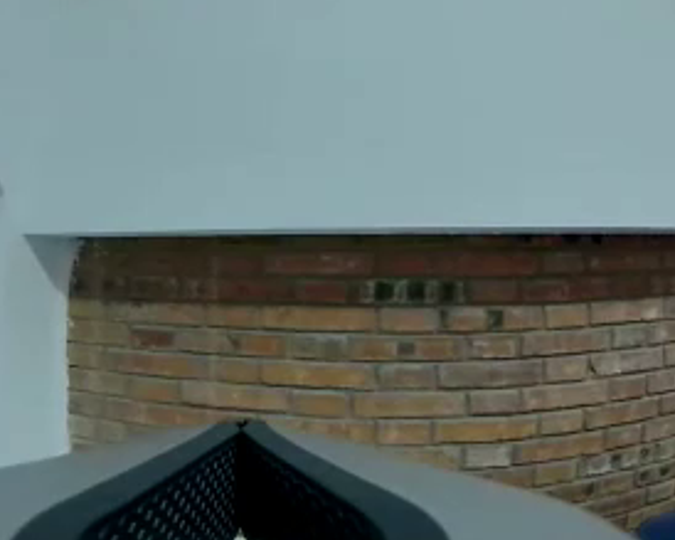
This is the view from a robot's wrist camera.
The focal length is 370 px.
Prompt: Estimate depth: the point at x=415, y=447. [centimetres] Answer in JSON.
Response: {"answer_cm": 77}

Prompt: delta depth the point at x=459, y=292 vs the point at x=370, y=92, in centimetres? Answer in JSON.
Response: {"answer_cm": 14}

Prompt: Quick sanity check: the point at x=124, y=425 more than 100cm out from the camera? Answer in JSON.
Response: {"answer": false}

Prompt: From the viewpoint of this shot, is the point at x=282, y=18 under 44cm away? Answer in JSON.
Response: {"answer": false}

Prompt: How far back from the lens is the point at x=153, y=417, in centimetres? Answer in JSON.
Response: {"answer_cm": 74}

